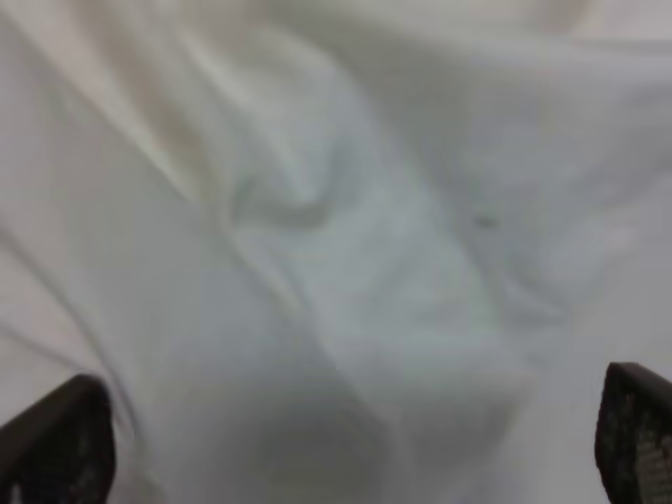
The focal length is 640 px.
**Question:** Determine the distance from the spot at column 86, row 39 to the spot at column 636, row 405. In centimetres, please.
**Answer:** Around 12 cm

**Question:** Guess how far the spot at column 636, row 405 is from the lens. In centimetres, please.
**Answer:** Around 12 cm

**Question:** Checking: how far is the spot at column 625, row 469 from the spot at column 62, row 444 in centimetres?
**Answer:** Around 10 cm

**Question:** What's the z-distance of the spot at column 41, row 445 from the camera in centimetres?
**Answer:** Around 10 cm

